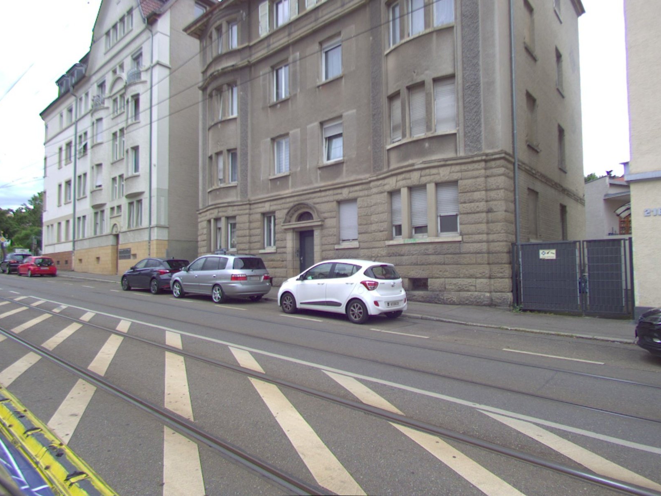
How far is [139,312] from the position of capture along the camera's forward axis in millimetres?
11195

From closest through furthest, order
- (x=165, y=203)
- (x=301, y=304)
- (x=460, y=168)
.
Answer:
(x=301, y=304)
(x=460, y=168)
(x=165, y=203)

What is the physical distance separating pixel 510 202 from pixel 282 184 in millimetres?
9617

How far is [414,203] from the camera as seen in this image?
13.2 m

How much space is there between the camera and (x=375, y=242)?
14.3 m

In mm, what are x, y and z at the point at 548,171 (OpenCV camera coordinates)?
(8157, -2773, 15304)

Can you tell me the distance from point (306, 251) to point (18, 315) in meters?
9.91

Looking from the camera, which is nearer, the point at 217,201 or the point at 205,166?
the point at 217,201

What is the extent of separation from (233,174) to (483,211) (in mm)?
12893

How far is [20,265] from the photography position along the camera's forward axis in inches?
1202

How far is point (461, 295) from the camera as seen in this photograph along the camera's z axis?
474 inches

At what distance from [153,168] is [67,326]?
18381 millimetres

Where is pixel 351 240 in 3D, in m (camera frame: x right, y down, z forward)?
(0.81, -0.27, 15.51)

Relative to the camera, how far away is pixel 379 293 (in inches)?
374

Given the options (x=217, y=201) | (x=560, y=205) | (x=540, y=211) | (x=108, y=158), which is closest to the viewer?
(x=540, y=211)

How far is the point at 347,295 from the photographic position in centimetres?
979

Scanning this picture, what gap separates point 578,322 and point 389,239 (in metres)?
6.17

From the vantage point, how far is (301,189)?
56.0ft

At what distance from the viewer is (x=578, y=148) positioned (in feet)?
65.0

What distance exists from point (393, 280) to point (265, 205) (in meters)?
10.2

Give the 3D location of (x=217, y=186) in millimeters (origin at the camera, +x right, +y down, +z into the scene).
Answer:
(-5636, -2979, 20690)

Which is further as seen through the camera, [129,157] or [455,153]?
[129,157]

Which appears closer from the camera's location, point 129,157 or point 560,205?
point 560,205
